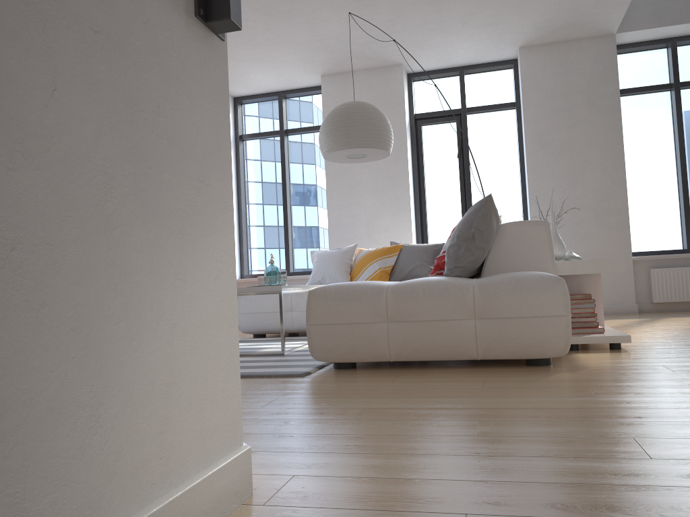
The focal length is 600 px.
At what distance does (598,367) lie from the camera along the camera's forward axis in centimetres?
265

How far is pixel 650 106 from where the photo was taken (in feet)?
22.1

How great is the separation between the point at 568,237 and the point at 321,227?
2.95 m

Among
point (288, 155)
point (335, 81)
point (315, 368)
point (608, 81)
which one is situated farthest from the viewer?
point (288, 155)

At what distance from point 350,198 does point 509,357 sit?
14.9 ft

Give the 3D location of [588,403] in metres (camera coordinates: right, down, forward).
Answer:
(0.77, 0.46, 1.89)

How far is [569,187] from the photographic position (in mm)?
6463

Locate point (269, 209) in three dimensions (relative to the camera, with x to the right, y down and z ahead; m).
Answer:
(-0.98, -0.65, 7.81)

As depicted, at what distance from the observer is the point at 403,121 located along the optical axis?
6.94 meters

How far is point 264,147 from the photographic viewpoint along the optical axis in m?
7.86

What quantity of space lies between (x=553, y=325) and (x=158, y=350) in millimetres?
2144

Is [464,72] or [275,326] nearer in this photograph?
[275,326]

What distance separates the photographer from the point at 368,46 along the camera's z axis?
641 cm

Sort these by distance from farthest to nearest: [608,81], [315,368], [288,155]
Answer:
[288,155], [608,81], [315,368]

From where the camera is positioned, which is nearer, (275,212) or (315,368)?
(315,368)

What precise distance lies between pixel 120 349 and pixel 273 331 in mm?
4528

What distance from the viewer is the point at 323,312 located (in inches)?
116

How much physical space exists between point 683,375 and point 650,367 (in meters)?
0.24

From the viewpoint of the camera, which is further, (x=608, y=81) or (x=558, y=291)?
(x=608, y=81)

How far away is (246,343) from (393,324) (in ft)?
7.04

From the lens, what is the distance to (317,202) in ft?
25.1

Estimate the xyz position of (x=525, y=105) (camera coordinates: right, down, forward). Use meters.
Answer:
(2.00, -1.70, 6.61)

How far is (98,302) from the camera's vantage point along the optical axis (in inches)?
30.8
